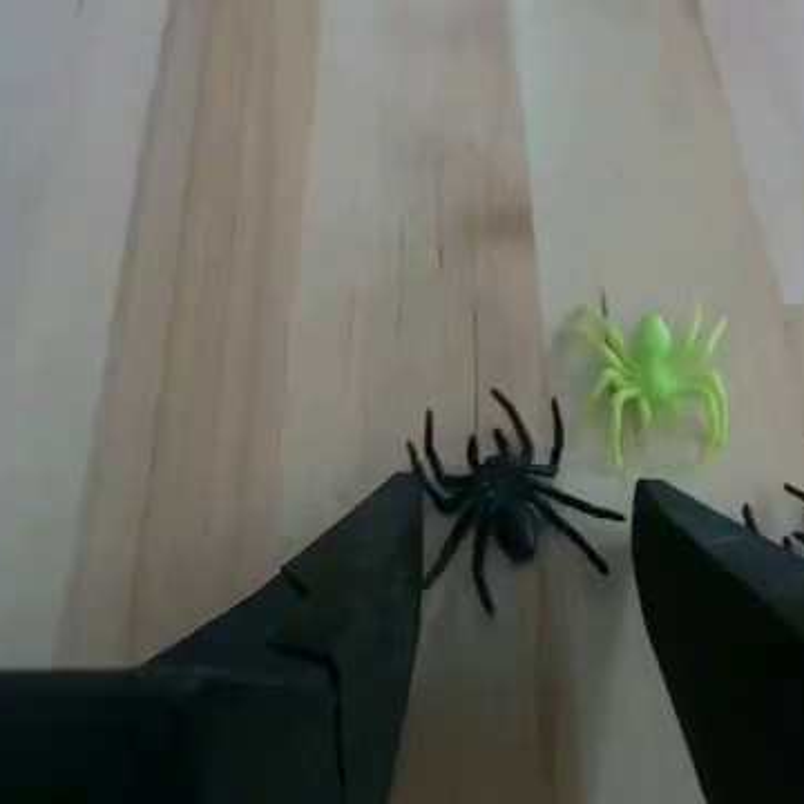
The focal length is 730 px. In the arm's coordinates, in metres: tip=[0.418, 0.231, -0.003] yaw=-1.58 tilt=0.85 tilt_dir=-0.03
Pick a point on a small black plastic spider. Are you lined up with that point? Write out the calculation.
Small black plastic spider: pixel (503, 496)
Going straight down, the gripper lands at: (545, 524)
Error right in the image ≈ -0.006 m
Error up in the image ≈ 0.005 m
Image right, in the arm's axes = (cos(yaw), sin(yaw)) = (cos(-1.58), sin(-1.58)) = (-0.009, -1.000)
Image up, in the arm's axes = (-sin(yaw), cos(yaw)) = (1.000, -0.009)
Move = error right · image right + error up · image up = -0.006 · (-0.009, -1.000) + 0.005 · (1.000, -0.009) = (0.005, 0.006) m
New position = tip + move = (0.418, 0.231) + (0.005, 0.006) = (0.423, 0.237) m
Length of the move = √(0.005² + 0.006²) = 0.008 m
Lined up (within 0.02 m)? 0.008 < 0.02, so yes
